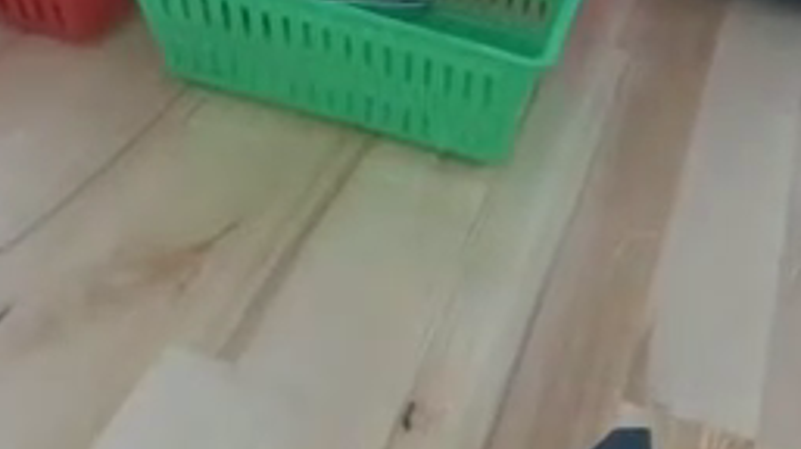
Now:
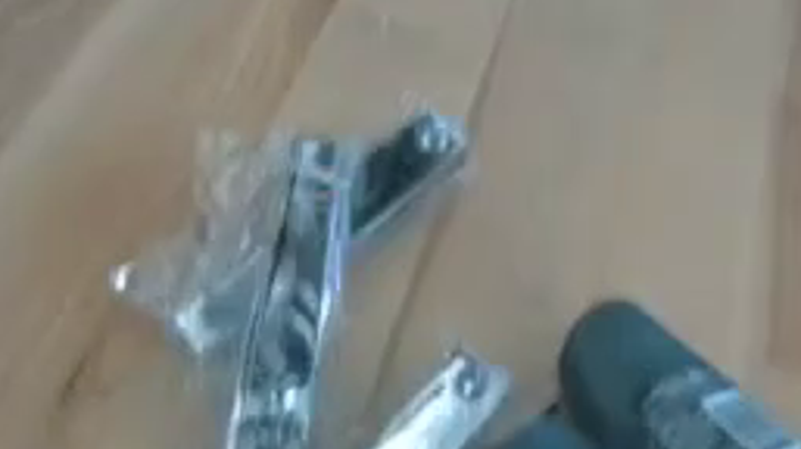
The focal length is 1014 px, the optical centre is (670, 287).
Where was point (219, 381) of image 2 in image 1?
out of view
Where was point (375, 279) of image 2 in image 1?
out of view
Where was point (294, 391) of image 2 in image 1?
out of view
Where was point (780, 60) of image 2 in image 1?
out of view
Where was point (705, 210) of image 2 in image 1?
out of view
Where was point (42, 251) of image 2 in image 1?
out of view
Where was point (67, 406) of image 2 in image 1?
out of view
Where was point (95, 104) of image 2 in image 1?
out of view
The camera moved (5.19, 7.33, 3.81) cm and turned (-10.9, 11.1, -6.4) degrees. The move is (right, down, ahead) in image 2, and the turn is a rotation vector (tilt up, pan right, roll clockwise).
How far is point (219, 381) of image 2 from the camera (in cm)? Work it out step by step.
Same point in image 1: out of view, so can't triangulate
Depth by eye ≈ 20.6 cm
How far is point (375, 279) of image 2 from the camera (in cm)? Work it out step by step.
Same point in image 1: out of view, so can't triangulate
Depth by eye ≈ 23.5 cm
